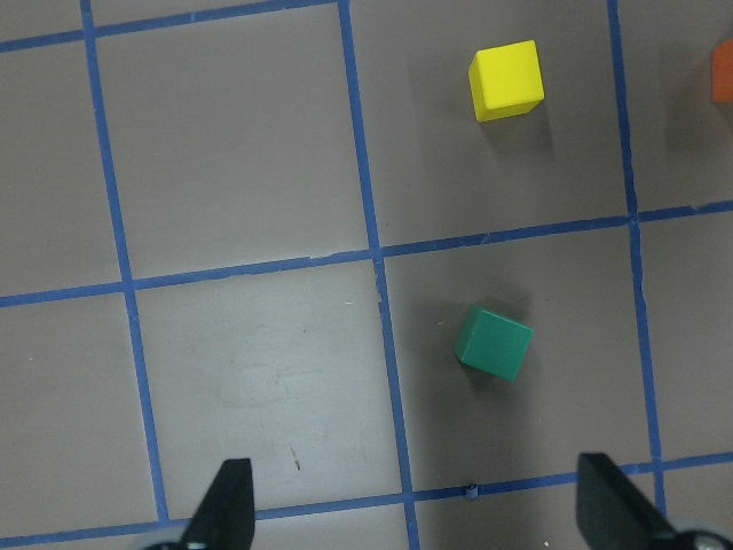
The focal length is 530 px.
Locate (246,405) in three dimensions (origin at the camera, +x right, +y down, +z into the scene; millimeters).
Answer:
(-118, 123, 511)

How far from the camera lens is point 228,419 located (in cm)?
51.2

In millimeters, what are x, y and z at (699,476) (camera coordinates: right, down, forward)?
(315, 190, 506)

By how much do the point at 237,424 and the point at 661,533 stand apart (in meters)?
0.453

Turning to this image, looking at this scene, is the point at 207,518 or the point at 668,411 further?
the point at 668,411

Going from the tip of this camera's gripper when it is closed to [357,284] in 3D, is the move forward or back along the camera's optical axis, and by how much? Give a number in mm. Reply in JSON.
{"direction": "forward", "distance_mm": 341}

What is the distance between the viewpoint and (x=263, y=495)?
51.6cm

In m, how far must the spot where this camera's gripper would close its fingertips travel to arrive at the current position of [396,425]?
0.359

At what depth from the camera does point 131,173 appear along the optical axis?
1.637 feet

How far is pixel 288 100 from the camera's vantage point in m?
0.492

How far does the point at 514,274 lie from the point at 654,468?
230 mm

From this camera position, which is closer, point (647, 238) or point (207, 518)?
point (207, 518)

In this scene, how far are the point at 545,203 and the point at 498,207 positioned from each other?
0.143 feet

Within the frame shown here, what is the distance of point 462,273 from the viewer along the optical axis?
1.635ft

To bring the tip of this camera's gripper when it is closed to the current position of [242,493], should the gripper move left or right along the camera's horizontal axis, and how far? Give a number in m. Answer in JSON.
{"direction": "left", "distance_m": 0.045}

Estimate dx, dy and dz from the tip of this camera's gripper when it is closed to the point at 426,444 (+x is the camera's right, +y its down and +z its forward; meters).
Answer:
(0.042, 0.102, 0.349)

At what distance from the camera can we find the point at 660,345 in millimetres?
499

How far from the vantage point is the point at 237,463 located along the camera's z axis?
0.143 meters

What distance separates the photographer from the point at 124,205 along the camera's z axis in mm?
501

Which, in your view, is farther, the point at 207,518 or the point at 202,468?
the point at 202,468

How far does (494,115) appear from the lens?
1.537 feet

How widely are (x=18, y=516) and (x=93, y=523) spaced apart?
0.246ft

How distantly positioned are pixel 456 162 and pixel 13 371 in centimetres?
47.0

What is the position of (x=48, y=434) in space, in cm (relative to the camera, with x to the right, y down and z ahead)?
(-31.3, 15.4, 51.6)

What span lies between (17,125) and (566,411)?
0.585 metres
